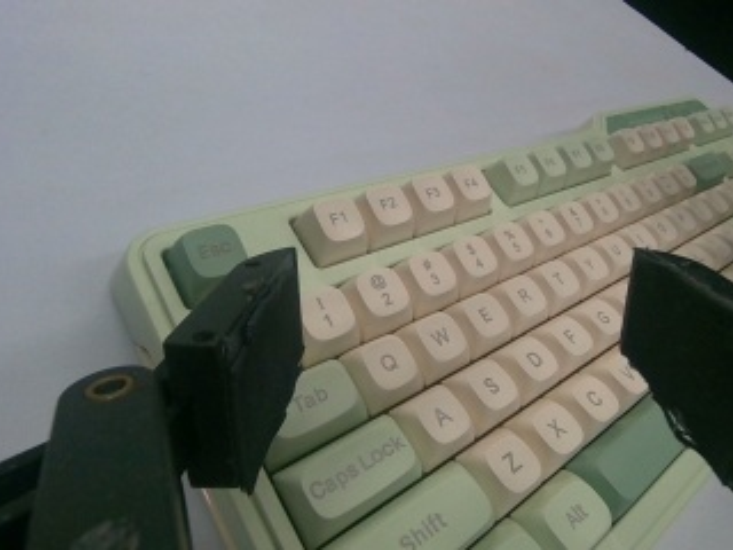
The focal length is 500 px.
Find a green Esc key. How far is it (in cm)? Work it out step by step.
Position in the image: (205, 253)
Endpoints: (175, 282), (233, 231)
Apparent size = sqrt((233 - 175)**2 + (282 - 231)**2) = 77 px
Physical size ~ 2.0 cm
Depth = focal length * physical size / apparent size = 500 * 2.0 / 77 = 13.0 cm
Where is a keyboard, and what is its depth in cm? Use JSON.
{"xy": [475, 436], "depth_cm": 13.2}
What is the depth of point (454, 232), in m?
0.175
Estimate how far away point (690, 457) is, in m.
0.152
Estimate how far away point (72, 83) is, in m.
0.205
